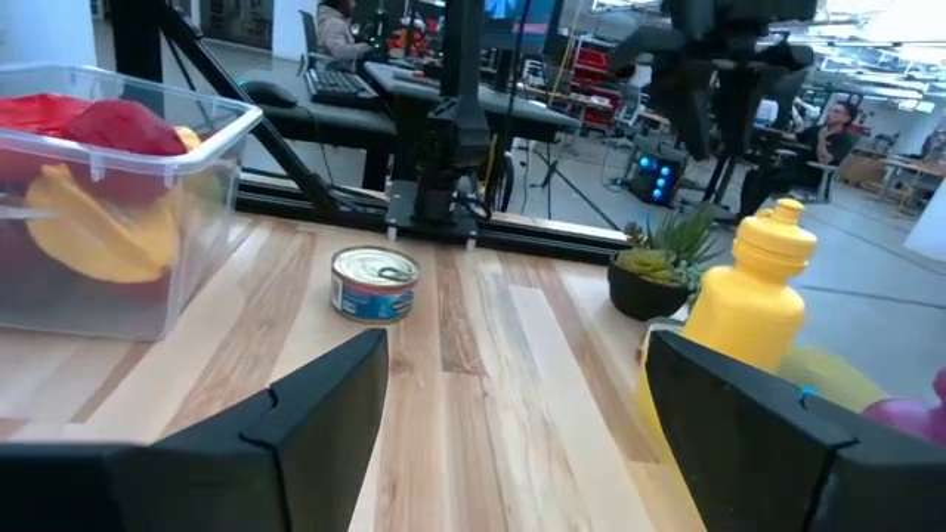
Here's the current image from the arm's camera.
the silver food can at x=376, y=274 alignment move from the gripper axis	Left 103 mm / down 108 mm
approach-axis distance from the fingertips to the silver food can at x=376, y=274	325 mm
